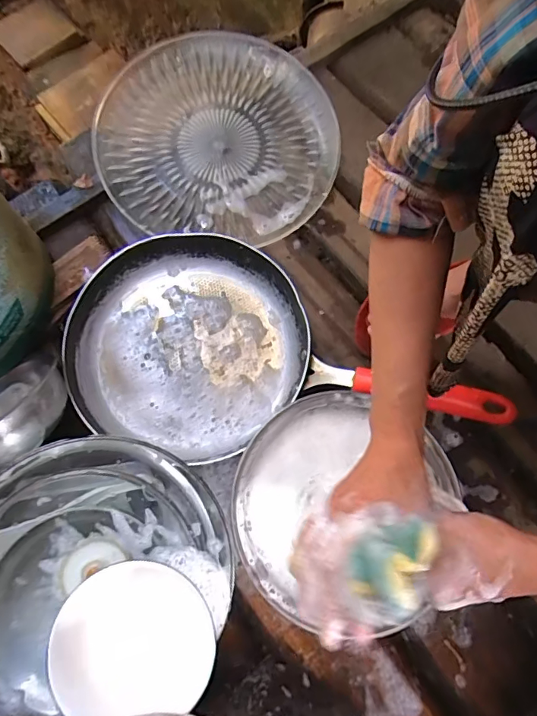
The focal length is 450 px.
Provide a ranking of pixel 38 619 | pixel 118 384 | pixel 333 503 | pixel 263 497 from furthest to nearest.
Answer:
pixel 118 384
pixel 263 497
pixel 38 619
pixel 333 503

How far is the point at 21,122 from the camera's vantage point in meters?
1.883

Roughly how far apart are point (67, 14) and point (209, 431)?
2460mm

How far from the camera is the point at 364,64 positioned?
0.688 meters

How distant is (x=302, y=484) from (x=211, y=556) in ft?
0.413

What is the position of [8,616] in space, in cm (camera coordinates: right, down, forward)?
(-22.3, 22.1, 40.6)

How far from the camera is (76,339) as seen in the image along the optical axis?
0.554 meters

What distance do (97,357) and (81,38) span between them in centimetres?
202.1

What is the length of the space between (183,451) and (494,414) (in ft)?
1.108

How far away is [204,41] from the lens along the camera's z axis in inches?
25.11

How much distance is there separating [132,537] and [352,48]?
0.748m

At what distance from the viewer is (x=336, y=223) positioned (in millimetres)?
628

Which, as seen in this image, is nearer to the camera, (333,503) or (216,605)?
(333,503)

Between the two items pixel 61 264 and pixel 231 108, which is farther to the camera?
pixel 231 108

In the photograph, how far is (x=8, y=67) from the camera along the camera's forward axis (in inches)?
79.56

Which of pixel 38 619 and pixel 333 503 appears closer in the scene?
pixel 333 503

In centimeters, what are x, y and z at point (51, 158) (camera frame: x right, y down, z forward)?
(-91.9, -84.8, 187.9)

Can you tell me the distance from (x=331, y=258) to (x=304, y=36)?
936 mm

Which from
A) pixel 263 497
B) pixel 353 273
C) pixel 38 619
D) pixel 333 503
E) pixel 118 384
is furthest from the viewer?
pixel 353 273

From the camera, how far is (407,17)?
0.710m

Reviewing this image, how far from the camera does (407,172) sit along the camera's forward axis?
1.031ft

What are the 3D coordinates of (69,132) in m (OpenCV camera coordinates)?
(-0.688, -0.782, 1.529)

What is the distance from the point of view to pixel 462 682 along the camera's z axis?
499 mm
